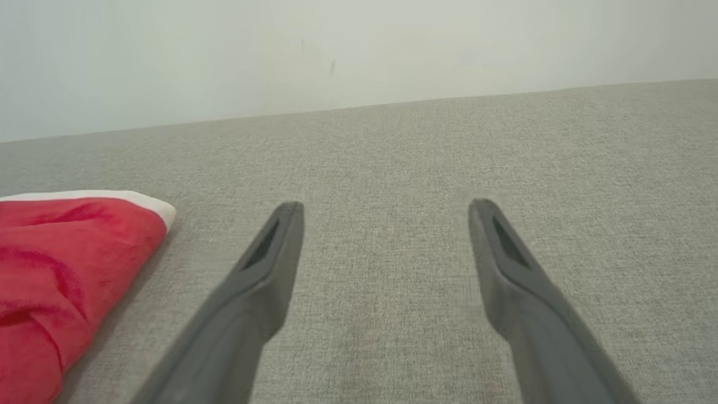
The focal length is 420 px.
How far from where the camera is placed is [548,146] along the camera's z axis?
289 millimetres

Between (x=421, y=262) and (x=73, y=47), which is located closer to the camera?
(x=421, y=262)

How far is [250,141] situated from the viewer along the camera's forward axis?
14.87 inches

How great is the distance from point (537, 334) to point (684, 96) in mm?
394

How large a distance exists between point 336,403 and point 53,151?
1.319 feet

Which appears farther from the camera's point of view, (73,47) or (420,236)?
(73,47)

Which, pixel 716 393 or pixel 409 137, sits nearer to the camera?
pixel 716 393

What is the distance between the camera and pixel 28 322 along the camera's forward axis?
0.192 m

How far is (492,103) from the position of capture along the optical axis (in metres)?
0.385

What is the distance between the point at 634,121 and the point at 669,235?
0.473ft

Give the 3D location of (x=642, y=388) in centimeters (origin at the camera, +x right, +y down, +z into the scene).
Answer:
(10.9, 7.2, 14.7)

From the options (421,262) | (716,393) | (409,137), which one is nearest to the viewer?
(716,393)

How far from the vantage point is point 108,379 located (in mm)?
194

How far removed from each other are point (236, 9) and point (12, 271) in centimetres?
45.5

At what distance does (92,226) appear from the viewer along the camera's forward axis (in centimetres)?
23.1

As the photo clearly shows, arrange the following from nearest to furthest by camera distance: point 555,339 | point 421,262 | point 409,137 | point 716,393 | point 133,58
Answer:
point 555,339 < point 716,393 < point 421,262 < point 409,137 < point 133,58

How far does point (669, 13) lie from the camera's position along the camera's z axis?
0.471m

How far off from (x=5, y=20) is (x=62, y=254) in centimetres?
60.2

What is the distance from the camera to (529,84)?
1.797 ft

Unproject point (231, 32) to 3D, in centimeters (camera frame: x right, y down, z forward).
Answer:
(-16.9, -22.9, 57.5)

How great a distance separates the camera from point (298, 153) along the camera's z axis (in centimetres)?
34.0

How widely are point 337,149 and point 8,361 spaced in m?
0.231

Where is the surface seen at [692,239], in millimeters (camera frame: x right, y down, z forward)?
(174, 20, 197)
